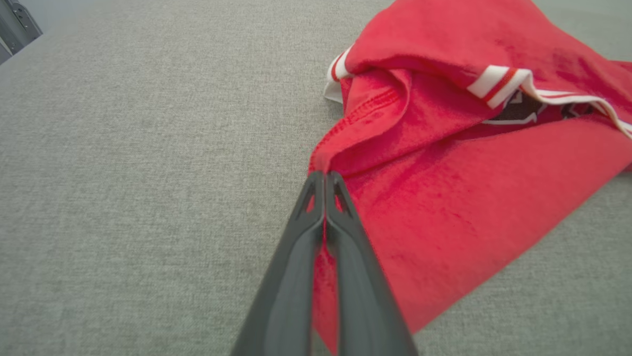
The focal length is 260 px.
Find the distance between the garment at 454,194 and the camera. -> 5.0 in.
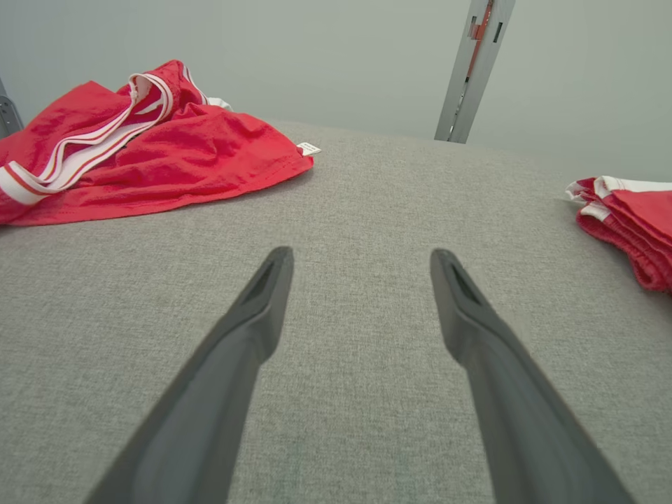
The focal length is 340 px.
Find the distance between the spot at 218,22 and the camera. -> 25.3 in.
